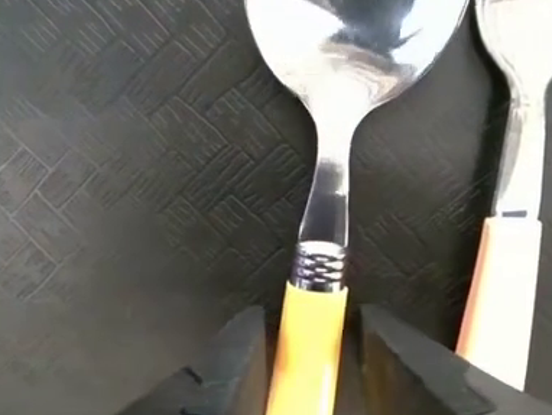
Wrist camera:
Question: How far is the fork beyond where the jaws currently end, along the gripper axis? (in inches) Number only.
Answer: 0.3

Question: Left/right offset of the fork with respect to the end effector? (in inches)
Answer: right by 1.7

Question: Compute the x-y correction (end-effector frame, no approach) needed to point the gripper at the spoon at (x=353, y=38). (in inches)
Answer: right by 0.2 and up by 2.4

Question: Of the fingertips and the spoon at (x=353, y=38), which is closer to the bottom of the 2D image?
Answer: the fingertips

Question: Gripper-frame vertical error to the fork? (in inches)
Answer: up by 2.6

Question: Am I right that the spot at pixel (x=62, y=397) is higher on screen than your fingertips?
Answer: no

